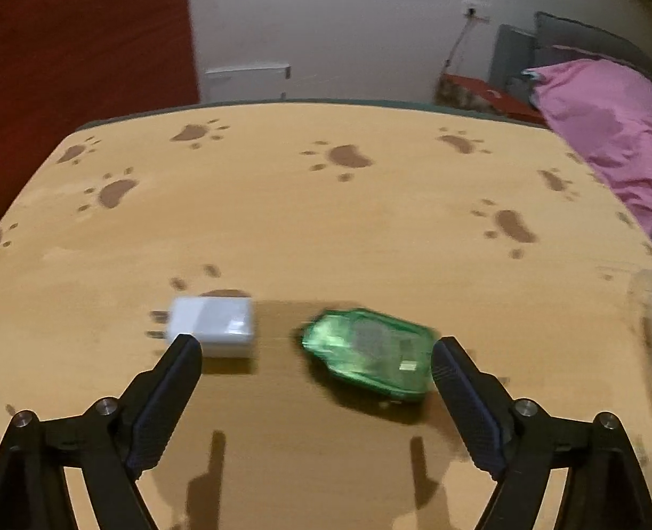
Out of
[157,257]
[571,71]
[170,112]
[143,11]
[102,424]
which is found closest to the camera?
[102,424]

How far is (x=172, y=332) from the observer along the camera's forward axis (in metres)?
0.149

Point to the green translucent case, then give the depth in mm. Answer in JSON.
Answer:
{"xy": [370, 355], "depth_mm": 153}

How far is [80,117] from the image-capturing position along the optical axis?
395 mm

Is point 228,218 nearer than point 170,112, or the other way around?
point 228,218

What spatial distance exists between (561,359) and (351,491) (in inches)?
6.21

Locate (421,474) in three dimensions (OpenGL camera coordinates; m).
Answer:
(0.047, -0.102, -0.132)

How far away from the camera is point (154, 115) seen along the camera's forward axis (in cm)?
35.6

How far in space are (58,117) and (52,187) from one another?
190 mm

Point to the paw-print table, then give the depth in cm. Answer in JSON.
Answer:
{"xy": [314, 218], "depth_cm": 24.1}

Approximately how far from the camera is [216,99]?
1.417 meters

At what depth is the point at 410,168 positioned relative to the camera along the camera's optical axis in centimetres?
29.6

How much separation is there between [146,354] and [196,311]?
44 millimetres

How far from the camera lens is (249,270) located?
0.206 m

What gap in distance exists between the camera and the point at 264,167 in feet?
0.920

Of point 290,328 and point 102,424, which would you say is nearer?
point 102,424

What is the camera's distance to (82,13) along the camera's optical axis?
322 mm

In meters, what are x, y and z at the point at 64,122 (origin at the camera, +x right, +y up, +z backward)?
(-0.400, 0.214, -0.351)

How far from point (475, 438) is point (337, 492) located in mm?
83

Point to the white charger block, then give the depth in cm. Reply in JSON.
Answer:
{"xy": [214, 326], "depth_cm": 15.5}
